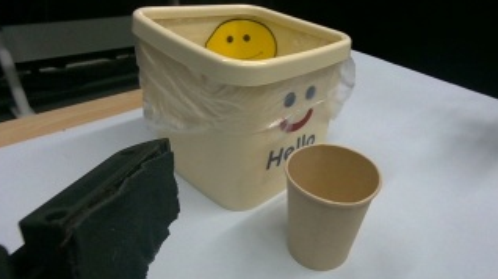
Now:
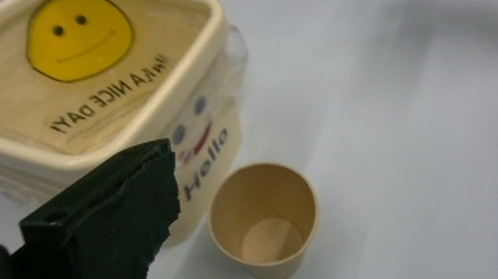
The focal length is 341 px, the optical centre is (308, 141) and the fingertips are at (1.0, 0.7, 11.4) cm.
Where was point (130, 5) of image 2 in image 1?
[283, 35]
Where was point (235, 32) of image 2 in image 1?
[352, 63]
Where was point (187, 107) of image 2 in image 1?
[302, 83]
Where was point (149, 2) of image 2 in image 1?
[298, 33]
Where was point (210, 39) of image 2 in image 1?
[334, 49]
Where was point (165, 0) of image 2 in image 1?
[310, 33]
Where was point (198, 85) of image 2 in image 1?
[314, 73]
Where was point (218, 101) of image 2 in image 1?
[325, 97]
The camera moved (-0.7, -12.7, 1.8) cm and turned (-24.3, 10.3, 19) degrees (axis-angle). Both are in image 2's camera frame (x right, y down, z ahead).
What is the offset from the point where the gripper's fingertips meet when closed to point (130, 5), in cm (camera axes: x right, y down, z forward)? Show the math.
In image 1: (283, 35)
Lens distortion: small
With the camera's turn undone = (283, 35) rotated by (24.3, -10.3, -19) degrees = (131, -136)
Disparity in y = -136 − 5 = -141 px
Pixels from centre = -136 − 141 = -277 px
Depth = (focal length × move down − pixels from centre × move ahead) / disparity = (341 × (-12.7) − (-277) × 1.8) / (-141) = (-4330.7 − (-498.6)) / (-141) = -3832.1 / (-141) = 27.2 cm
Right of the camera = (x − centre x) × depth / focal length = (130 − 308) × 27.2 / 341 = -14.2 cm
Down from the camera = (y − centre y) × depth / focal length = (5 − 141) × 27.2 / 341 = -10.8 cm
From the fingertips = (right, down, depth) − fingertips = (-14.2, -10.8, 27.2) − (1.0, 0.7, 11.4) = (-15.2, -11.5, 15.8) cm
Between the fingers? no
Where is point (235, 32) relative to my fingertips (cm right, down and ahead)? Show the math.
In image 1: (352, 63)
Lens distortion: small
With the camera's turn undone = (352, 63) rotated by (24.3, -10.3, -19) degrees = (232, -117)
Disparity in y = -117 − 32 = -149 px
Pixels from centre = -117 − 141 = -258 px
Depth = (focal length × move down − pixels from centre × move ahead) / disparity = (341 × (-12.7) − (-258) × 1.8) / (-149) = (-4330.7 − (-464.4)) / (-149) = -3866.3 / (-149) = 25.9 cm
Right of the camera = (x − centre x) × depth / focal length = (235 − 308) × 25.9 / 341 = -5.5 cm
Down from the camera = (y − centre y) × depth / focal length = (32 − 141) × 25.9 / 341 = -8.3 cm
From the fingertips = (right, down, depth) − fingertips = (-5.5, -8.3, 25.9) − (1.0, 0.7, 11.4) = (-6.5, -9.0, 14.5) cm
Between the fingers? no
